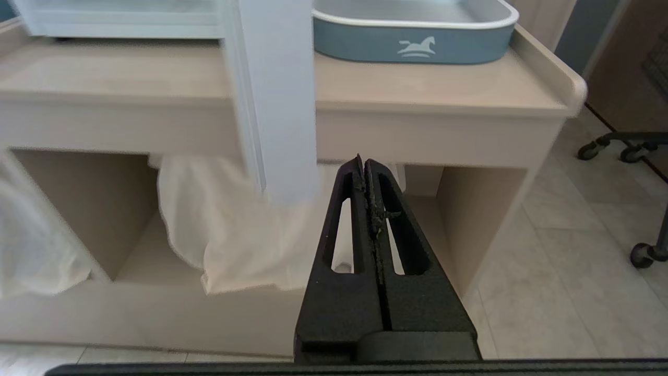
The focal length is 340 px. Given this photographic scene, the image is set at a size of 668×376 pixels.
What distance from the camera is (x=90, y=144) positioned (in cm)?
50.3

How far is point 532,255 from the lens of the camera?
1.299 metres

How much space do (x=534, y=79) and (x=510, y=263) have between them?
0.982 metres

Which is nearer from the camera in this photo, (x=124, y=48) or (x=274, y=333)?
(x=124, y=48)

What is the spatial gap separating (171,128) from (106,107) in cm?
8.6

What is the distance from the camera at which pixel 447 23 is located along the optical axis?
48.1 centimetres

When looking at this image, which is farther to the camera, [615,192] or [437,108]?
[615,192]

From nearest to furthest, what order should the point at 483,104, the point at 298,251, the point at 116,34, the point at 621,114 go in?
the point at 483,104 < the point at 116,34 < the point at 298,251 < the point at 621,114

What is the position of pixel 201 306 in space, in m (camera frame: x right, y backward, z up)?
(-0.329, -0.828, -0.290)

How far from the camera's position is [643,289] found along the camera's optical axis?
1.219m

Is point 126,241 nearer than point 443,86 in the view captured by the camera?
No

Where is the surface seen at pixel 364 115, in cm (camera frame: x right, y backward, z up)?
(3.7, -44.5, 9.5)

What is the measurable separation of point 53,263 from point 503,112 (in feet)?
3.218

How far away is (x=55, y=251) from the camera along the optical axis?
31.07 inches

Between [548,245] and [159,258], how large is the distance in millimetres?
1368

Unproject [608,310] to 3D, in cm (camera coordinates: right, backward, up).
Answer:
(93.7, -115.9, -42.0)

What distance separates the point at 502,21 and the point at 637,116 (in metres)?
1.838

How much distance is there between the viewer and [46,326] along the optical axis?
953 millimetres

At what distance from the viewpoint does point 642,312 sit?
116.0 cm

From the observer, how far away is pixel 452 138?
1.526ft

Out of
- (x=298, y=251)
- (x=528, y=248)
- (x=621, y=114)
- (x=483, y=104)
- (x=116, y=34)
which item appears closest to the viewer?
(x=483, y=104)

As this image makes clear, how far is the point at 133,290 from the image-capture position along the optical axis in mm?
797

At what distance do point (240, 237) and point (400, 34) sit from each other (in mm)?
513
